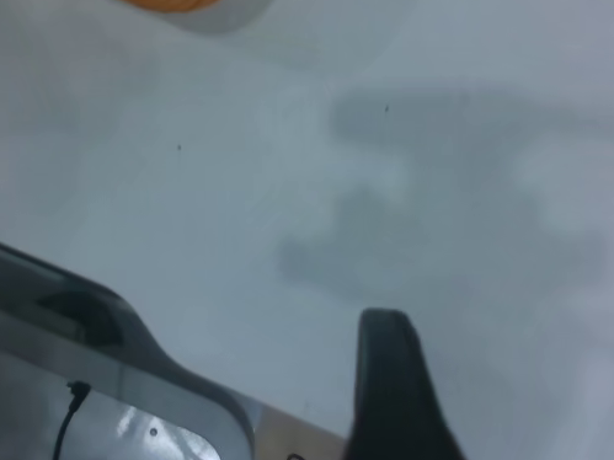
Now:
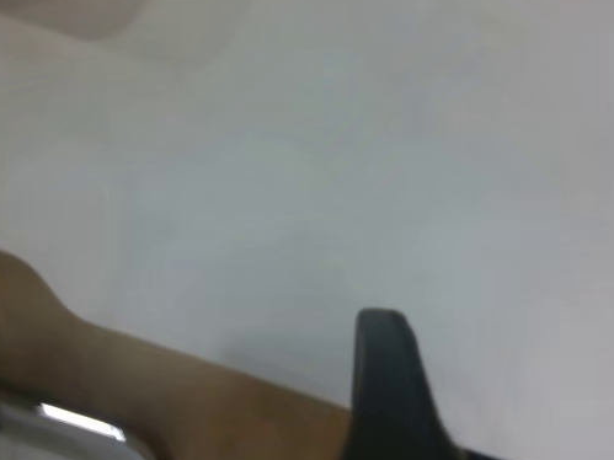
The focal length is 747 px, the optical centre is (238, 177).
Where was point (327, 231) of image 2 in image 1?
[488, 298]
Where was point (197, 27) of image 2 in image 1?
[342, 22]
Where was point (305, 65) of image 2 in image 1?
[483, 79]
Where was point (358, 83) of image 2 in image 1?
[555, 107]
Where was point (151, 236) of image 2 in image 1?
[268, 284]
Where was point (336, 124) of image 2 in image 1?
[516, 162]
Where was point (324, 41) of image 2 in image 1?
[513, 46]
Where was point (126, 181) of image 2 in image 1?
[240, 215]
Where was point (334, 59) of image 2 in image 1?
[524, 73]
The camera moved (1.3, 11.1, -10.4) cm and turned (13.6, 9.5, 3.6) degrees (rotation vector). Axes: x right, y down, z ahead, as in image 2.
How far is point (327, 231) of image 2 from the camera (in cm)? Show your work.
Match in image 1: (488, 298)
Lens distortion: small
Corrected for the turn = (488, 298) rotated by (-13.6, -9.5, -3.6) degrees = (380, 469)
Parallax in y = 469 - 231 = 238 px
Pixels from centre = 469 - 177 = 292 px
Depth = (focal length * move down - pixels from centre * move ahead) / parallax = (747 * 11.1 - 292 * (-10.4)) / 238 = (8291.7 - (-3036.8)) / 238 = 11328.5 / 238 = 47.6 cm
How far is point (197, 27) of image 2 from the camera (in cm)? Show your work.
Match in image 1: (342, 22)
Lens distortion: small
Corrected for the turn = (342, 22) rotated by (-13.6, -9.5, -3.6) degrees = (212, 200)
Parallax in y = 200 - 27 = 173 px
Pixels from centre = 200 - 177 = 23 px
Depth = (focal length * move down - pixels from centre * move ahead) / parallax = (747 * 11.1 - 23 * (-10.4)) / 173 = (8291.7 - (-239.2)) / 173 = 8530.9 / 173 = 49.3 cm
